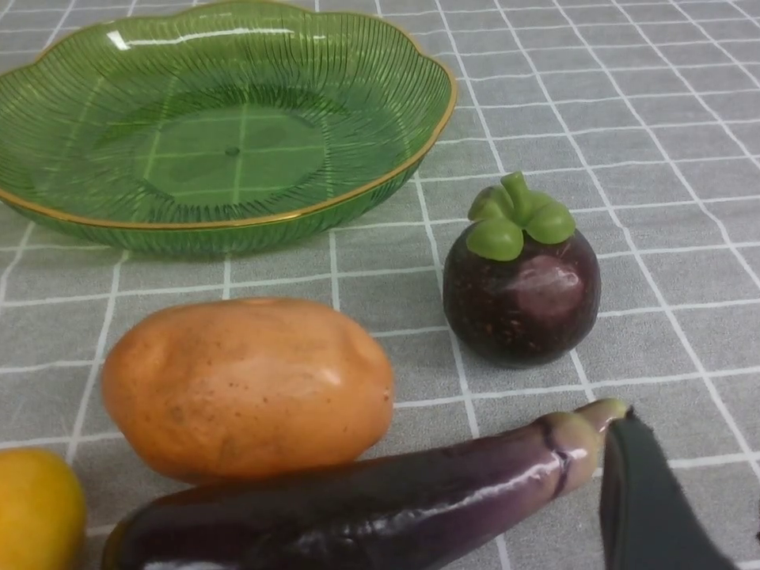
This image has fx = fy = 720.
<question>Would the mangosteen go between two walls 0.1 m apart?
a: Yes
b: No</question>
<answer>a</answer>
